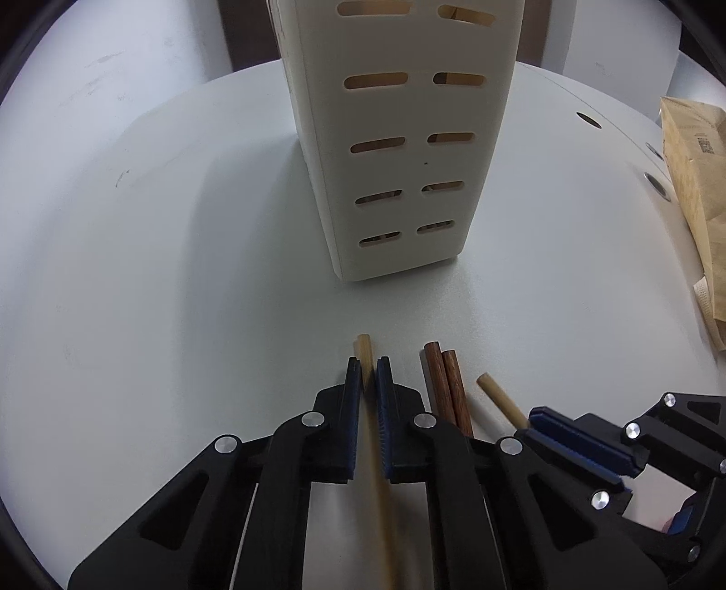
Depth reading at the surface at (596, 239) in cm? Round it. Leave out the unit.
17

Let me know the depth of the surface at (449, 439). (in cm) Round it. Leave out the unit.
7

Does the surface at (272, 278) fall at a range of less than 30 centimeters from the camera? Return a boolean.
True

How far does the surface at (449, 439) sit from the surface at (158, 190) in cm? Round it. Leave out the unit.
34

